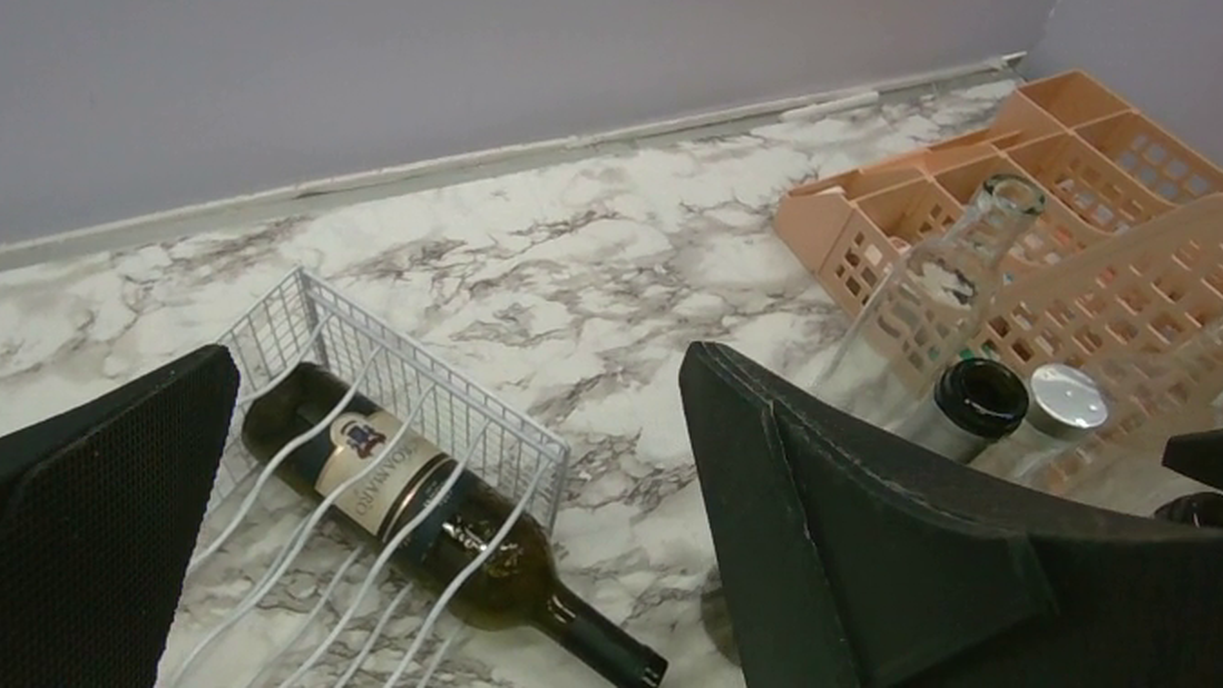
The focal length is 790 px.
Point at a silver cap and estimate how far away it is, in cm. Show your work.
Position in the image: (1067, 411)
Endpoints: (1065, 439), (1071, 366)
Span in pixels = sqrt((1071 - 1065)**2 + (439 - 366)**2) = 73 px
Real span ~ 3.3 cm
Depth = focal length * real span / span in pixels = 790 * 3.3 / 73 = 35.7 cm
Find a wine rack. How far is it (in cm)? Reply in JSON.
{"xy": [309, 623], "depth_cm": 49.0}
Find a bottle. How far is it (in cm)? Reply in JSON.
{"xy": [512, 596], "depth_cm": 44.6}
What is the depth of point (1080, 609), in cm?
5.2
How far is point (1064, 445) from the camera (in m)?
0.345
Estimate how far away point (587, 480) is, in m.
0.558
